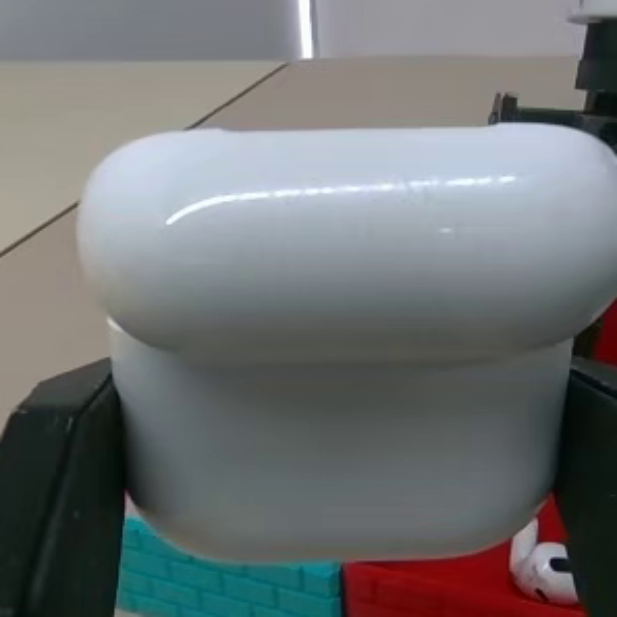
Q: In the real world, how wide is the closed white case at [358, 341]? Answer in millimeters.
A: About 46 mm, judging by the image.
Q: How far is the closed white case at [358, 341] from where the picture was taken? Answer in millimeters.
A: Depth: 76 mm.
